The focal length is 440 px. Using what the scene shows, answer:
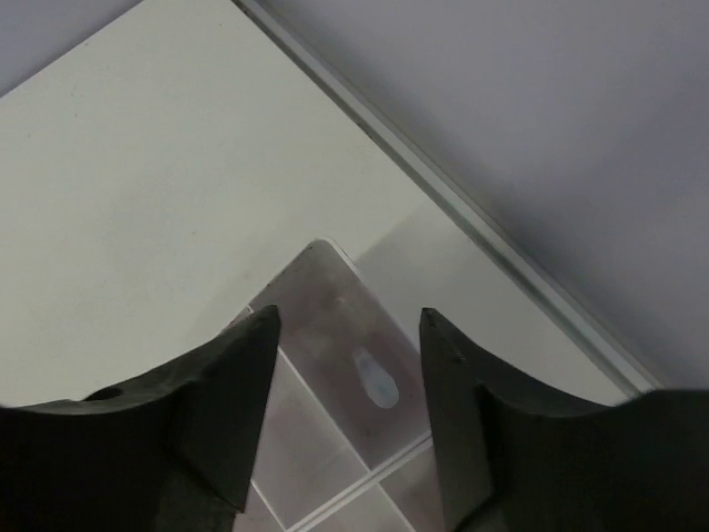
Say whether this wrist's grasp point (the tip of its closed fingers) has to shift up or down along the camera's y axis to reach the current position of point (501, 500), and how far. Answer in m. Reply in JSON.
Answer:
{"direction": "down", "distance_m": 0.018}

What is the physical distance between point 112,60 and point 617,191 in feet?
1.314

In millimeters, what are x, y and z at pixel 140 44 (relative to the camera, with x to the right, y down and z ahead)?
(-194, -188, 371)

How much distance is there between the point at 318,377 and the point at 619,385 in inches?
8.97

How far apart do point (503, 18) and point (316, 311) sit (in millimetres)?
169

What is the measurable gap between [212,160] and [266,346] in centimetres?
25.1

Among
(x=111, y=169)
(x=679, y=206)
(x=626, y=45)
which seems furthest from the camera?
(x=111, y=169)

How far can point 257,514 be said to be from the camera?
278 mm

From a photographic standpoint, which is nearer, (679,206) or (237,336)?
(237,336)

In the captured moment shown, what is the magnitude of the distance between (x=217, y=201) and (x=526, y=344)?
0.252 meters

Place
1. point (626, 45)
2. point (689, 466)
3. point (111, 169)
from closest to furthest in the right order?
point (689, 466), point (626, 45), point (111, 169)

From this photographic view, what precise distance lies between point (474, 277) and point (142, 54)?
13.16 inches

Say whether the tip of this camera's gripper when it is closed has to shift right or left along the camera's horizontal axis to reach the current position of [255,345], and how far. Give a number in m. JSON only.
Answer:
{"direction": "left", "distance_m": 0.025}

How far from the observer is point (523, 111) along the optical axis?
24.5cm

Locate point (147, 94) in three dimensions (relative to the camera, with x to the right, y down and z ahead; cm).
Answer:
(-18.0, -14.0, 35.9)

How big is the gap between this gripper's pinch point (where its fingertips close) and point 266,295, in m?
0.066

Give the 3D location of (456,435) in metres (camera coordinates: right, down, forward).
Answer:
(0.020, 0.037, 0.094)

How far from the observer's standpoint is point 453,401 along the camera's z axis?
9.6 centimetres

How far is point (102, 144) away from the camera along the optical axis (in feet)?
1.144

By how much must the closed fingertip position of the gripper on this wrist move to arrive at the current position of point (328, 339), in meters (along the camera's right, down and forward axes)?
(-0.011, 0.017, 0.055)

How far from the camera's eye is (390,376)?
0.661 feet

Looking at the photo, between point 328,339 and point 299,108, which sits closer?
point 328,339

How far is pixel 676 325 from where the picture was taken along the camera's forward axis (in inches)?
10.50

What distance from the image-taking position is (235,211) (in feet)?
1.088

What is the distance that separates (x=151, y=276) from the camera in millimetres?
321

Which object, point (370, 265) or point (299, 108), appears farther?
point (299, 108)

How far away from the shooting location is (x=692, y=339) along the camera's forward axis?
0.868 ft
